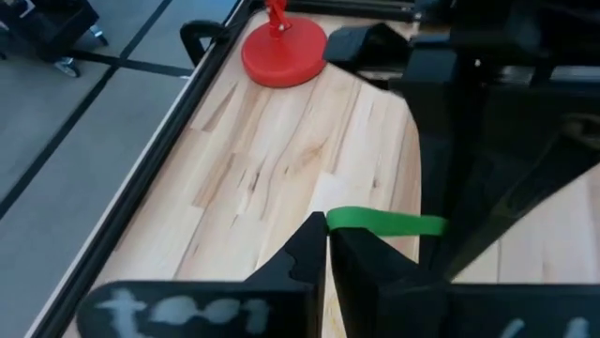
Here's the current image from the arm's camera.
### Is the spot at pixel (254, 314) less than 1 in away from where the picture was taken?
no

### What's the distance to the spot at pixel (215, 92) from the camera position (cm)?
approx. 50.5 cm

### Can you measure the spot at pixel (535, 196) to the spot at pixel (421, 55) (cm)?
approx. 6.7 cm

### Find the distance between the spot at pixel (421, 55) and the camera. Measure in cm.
approx. 11.9 cm

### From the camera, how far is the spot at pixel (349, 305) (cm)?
approx. 8.0 cm

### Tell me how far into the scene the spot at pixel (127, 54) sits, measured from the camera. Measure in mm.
approx. 1959 mm

